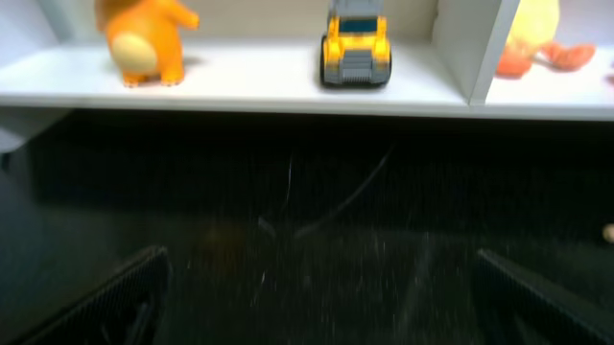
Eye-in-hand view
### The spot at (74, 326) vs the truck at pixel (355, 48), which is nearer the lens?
The closer one is the spot at (74, 326).

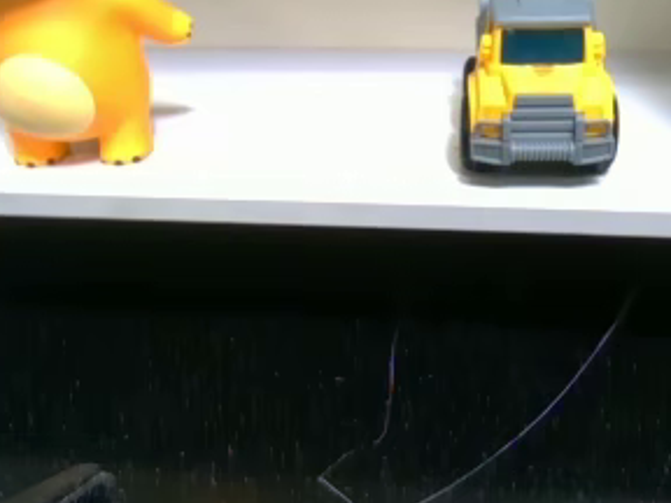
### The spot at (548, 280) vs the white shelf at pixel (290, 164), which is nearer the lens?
The closer one is the white shelf at pixel (290, 164).

